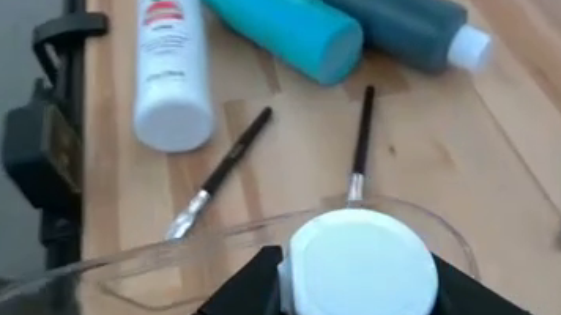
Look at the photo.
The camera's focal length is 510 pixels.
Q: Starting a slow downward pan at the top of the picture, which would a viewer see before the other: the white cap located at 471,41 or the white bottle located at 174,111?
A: the white cap
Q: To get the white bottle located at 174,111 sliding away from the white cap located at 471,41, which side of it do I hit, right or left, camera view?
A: right
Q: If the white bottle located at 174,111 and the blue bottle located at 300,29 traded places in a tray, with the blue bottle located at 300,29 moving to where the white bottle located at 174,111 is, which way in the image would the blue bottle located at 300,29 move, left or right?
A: left
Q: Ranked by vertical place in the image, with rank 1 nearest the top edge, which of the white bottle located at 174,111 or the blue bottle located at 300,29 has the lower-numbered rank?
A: the blue bottle
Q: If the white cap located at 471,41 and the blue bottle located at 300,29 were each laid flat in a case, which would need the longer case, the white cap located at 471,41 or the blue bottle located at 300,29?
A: the blue bottle
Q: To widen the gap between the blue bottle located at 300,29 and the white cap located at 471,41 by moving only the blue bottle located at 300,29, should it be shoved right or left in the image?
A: left
